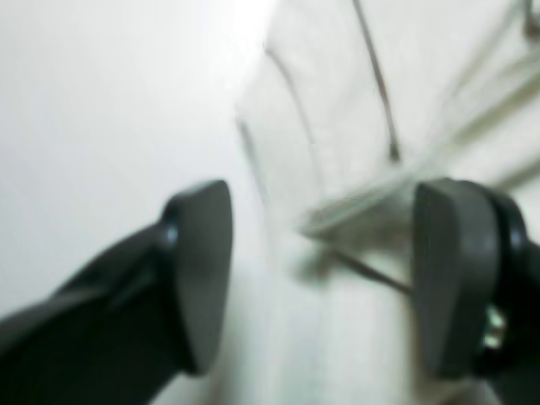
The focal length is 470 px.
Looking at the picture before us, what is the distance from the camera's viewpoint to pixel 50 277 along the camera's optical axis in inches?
6.40

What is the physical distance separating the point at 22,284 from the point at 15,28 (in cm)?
9.0

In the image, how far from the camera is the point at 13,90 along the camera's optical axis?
17.7 cm

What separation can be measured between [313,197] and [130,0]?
9.7 cm

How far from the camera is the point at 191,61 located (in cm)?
17.0

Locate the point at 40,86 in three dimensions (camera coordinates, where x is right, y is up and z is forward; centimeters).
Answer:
(-7.8, 3.9, 17.6)

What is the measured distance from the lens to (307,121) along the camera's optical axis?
15.7cm

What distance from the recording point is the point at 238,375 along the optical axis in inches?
5.81

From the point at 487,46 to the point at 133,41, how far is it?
12.1cm

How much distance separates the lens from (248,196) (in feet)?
0.516

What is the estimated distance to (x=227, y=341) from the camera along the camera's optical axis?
15.1 cm

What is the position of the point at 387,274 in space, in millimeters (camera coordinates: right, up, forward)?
(37, -23, 143)

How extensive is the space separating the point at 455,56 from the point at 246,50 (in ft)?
0.232

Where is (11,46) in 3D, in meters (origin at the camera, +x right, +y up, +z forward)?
(-0.089, 0.054, 0.180)

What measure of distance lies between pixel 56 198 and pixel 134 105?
0.041m

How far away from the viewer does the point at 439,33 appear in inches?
6.16

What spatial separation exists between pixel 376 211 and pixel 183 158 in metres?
0.067

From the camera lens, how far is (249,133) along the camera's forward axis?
0.160 m
